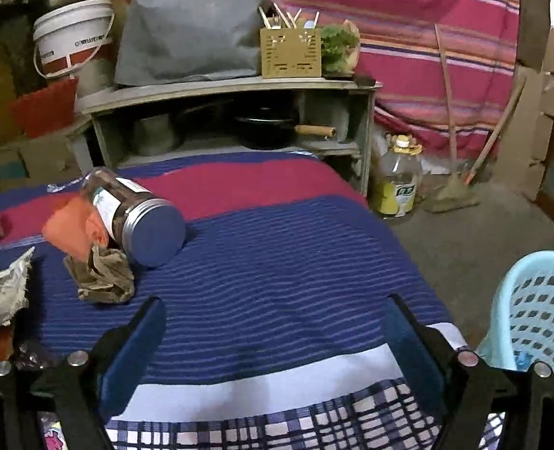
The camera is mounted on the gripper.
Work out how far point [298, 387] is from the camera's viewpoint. About 15.4 cm.
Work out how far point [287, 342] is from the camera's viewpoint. About 18.0 cm.
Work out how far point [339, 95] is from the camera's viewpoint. About 73.9 cm.
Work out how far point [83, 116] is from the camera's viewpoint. About 68.1 cm.
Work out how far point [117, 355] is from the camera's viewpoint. About 7.1 cm.
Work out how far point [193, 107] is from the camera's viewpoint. About 81.2 cm.
